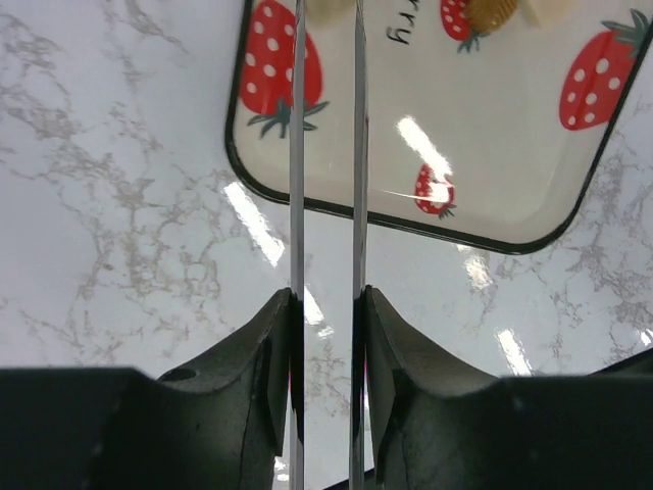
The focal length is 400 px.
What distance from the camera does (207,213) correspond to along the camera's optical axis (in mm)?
308

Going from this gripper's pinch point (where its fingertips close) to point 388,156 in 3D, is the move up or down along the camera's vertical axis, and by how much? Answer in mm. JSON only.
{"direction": "up", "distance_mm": 85}

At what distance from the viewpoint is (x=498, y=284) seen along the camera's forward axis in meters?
0.335

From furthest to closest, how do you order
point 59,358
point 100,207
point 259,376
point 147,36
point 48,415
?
1. point 59,358
2. point 100,207
3. point 147,36
4. point 259,376
5. point 48,415

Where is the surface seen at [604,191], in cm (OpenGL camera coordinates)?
(21.5, 4.3, -31.2)

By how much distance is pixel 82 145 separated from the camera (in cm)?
28.8

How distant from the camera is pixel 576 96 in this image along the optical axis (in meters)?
0.285

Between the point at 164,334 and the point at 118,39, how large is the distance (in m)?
0.227

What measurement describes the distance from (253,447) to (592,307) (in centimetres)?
36.6

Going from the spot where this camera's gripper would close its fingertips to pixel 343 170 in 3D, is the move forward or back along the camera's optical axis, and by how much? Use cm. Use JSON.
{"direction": "forward", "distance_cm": 14.8}

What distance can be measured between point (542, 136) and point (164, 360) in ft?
1.170

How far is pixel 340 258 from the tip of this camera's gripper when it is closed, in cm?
17.4

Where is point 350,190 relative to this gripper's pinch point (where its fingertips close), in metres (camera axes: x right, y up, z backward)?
(0.015, 0.061, -0.152)

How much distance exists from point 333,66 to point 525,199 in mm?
177

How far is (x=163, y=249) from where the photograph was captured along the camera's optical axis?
1.035 ft

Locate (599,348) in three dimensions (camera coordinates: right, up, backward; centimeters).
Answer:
(24.3, -9.3, -35.9)

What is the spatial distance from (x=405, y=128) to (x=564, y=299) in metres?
0.204

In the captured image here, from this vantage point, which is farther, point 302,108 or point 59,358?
point 59,358

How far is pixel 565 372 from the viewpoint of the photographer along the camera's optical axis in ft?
1.201

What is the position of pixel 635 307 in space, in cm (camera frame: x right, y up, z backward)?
(26.5, -5.4, -34.7)

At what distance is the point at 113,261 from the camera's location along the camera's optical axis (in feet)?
1.041

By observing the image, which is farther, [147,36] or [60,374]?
[147,36]

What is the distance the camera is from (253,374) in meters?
0.075

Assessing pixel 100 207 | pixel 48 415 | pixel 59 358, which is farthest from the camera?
pixel 59 358

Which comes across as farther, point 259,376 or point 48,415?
point 259,376

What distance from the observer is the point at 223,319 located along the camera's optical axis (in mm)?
337

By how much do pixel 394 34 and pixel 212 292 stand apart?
0.237m
